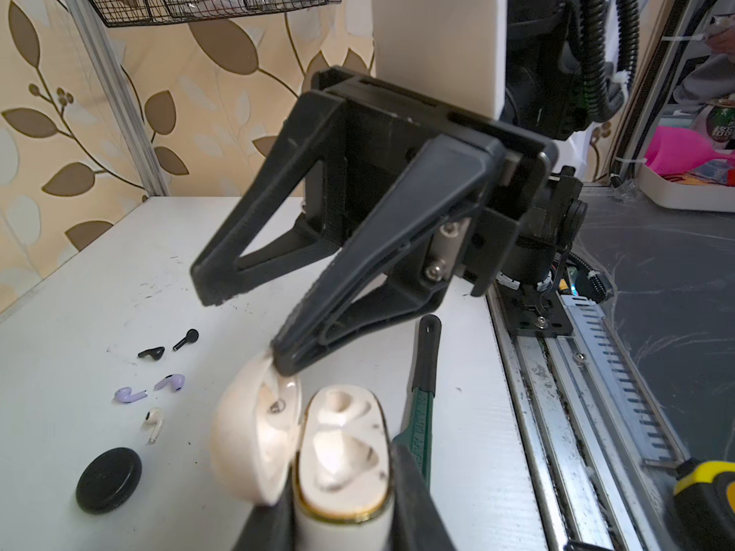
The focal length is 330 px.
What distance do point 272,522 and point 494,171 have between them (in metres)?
0.11

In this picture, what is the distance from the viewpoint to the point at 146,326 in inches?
16.90

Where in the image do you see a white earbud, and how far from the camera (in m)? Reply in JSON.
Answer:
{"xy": [153, 422], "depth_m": 0.325}

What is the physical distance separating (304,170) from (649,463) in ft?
1.17

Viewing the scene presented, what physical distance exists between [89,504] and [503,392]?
15.01 inches

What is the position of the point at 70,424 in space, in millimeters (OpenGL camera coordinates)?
(-312, -146, -327)

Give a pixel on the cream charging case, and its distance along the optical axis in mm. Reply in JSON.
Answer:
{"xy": [344, 457], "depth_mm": 75}

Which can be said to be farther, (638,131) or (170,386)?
(638,131)

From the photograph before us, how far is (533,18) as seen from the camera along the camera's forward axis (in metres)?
0.15

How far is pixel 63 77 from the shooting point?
57.3 cm

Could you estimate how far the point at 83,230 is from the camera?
61.5 cm

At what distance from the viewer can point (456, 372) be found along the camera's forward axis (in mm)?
368

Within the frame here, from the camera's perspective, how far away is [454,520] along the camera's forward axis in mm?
265

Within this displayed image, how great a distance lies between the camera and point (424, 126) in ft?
0.38

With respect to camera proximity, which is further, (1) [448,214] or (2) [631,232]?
(2) [631,232]

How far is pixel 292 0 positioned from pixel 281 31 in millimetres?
164

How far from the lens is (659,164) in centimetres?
64.8

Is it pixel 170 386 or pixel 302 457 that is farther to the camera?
pixel 170 386

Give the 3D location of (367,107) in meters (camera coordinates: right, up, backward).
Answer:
(0.000, 0.058, -0.123)

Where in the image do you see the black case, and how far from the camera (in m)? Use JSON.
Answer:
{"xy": [108, 480], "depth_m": 0.268}
